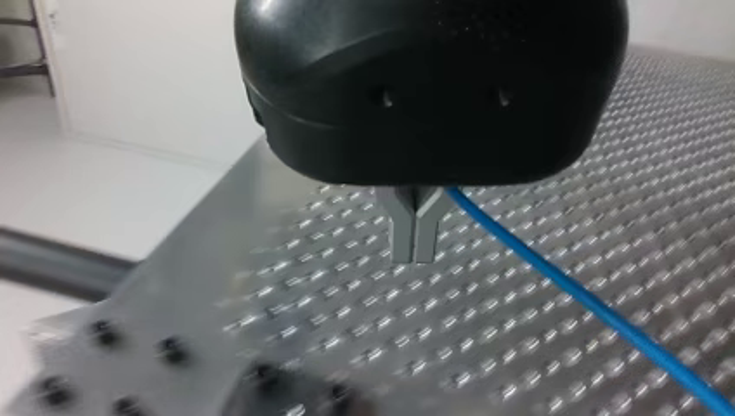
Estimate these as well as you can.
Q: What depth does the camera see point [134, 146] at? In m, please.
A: 1.599 m
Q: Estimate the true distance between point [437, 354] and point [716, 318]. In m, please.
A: 0.162 m
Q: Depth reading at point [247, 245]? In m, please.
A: 0.281 m
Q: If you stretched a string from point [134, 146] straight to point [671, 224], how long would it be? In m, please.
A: 1.567 m
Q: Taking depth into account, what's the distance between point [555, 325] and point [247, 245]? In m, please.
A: 0.164 m
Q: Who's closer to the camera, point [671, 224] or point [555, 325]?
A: Point [555, 325]
